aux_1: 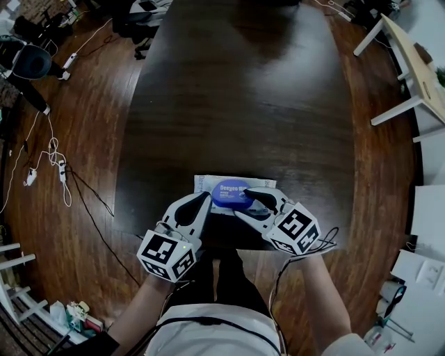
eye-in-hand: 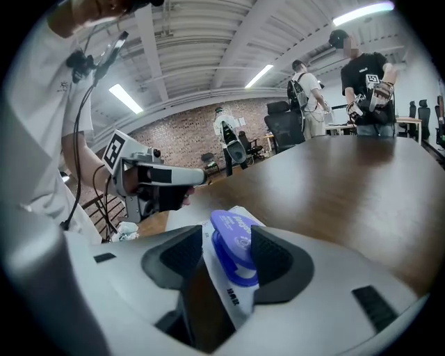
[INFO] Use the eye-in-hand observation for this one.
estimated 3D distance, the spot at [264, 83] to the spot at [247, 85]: 5 ft
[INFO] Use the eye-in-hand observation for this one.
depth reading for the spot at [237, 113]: 12 ft
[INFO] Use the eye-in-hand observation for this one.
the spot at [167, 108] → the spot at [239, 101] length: 8 ft
